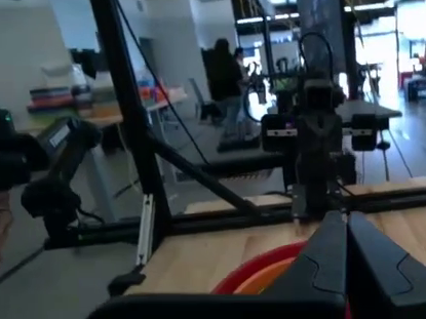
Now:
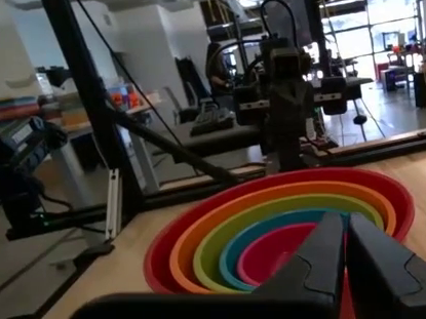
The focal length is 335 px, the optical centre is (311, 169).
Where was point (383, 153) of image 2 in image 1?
[409, 202]
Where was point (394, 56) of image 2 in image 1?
[419, 66]
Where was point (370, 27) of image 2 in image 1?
[397, 33]
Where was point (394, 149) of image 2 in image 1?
[420, 199]
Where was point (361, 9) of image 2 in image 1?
[390, 14]
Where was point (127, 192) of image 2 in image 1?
[158, 216]
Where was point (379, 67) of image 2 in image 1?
[402, 75]
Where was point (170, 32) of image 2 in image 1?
[199, 22]
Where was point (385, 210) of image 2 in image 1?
hidden
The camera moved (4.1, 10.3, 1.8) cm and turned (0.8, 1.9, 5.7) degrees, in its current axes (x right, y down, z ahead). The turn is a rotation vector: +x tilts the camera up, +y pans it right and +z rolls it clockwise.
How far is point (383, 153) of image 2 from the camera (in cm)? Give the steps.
Same point in image 1: (409, 202)
Lens distortion: small
With the camera's turn undone = (409, 202) rotated by (-0.8, -1.9, -5.7) degrees = (400, 197)
Shift in y = 197 − 153 = 44 px
Pixels from centre = 197 − 169 = 28 px
Depth = (focal length × move down − pixels from centre × move ahead) / shift = (335 × 10.3 − 28 × 1.8) / 44 = (3450.5 − 50.4) / 44 = 3400.1 / 44 = 77.3 cm
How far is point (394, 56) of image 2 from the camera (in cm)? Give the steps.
Same point in image 1: (419, 66)
Lens distortion: small
With the camera's turn undone = (419, 66) rotated by (-0.8, -1.9, -5.7) degrees = (396, 63)
Shift in y = 63 − 56 = 7 px, too small to triangulate
Depth ≈ 493.2 cm
